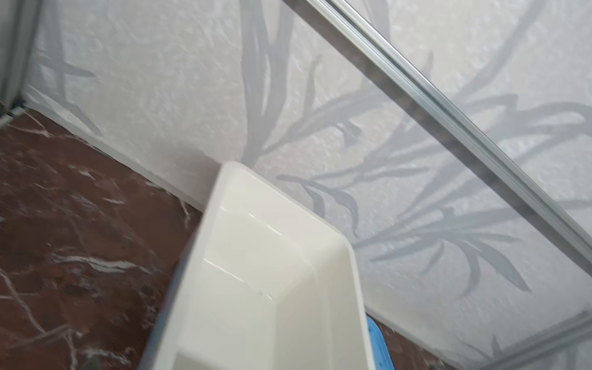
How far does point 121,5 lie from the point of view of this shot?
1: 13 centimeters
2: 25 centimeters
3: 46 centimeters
3: 46 centimeters
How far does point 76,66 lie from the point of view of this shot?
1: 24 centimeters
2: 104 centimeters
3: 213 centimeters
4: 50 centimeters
4: 50 centimeters
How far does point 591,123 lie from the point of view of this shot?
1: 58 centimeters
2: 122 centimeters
1: 58 centimeters
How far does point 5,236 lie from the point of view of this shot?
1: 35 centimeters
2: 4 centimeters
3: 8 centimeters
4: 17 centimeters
1: 35 centimeters
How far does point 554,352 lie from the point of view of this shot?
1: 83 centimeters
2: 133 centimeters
1: 83 centimeters
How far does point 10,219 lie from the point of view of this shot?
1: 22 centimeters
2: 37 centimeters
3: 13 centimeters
2: 37 centimeters
